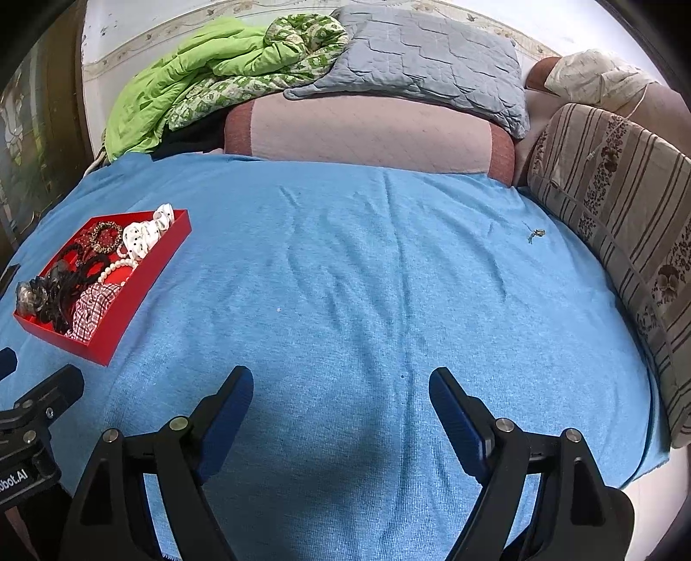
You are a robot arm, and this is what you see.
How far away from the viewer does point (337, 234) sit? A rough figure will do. Approximately 34 centimetres
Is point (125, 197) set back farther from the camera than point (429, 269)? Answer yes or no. Yes
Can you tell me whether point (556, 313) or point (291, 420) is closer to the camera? Point (291, 420)
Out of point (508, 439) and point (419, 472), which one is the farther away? Point (419, 472)
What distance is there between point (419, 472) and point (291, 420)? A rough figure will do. Approximately 10 centimetres
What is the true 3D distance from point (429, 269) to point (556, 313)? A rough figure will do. Approximately 19 centimetres
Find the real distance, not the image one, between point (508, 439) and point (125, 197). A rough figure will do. Approximately 69 centimetres
